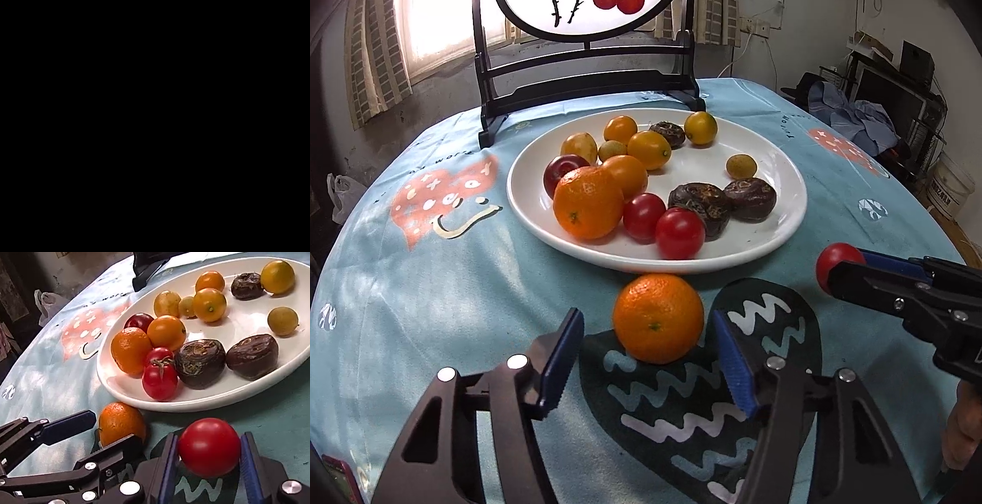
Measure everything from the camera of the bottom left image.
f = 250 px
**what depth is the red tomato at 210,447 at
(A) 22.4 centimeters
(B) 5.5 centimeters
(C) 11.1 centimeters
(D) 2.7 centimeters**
C

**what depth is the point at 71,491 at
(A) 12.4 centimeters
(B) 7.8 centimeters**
A

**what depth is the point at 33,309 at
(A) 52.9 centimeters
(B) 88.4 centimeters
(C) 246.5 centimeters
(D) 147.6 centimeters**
D

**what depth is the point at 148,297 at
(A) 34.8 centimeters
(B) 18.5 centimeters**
A

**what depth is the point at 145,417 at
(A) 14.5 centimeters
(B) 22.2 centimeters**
B

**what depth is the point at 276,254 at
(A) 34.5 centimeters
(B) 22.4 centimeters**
A

